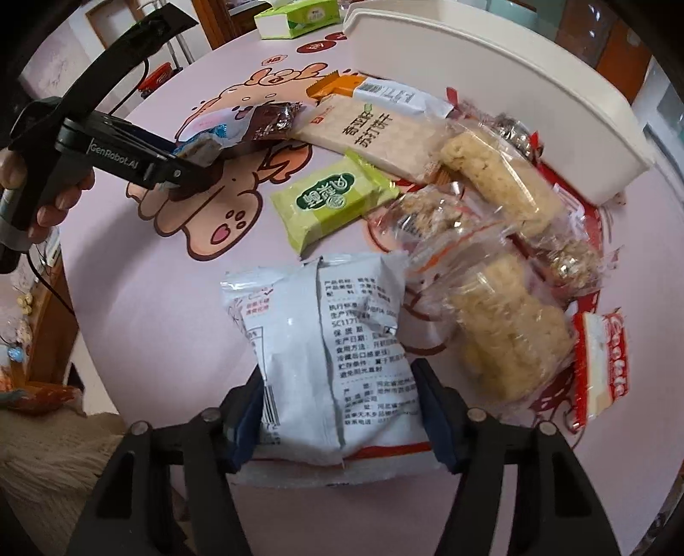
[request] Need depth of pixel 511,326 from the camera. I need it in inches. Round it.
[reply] Roughly 4 in.
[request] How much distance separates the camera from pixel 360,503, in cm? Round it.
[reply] Approximately 11 cm.
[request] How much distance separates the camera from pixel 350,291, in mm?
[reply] The camera is 95 mm from pixel 350,291.
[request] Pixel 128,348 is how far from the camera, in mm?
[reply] About 146 mm.
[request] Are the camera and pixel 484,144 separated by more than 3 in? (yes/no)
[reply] yes
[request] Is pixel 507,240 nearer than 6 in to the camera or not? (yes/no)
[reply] yes
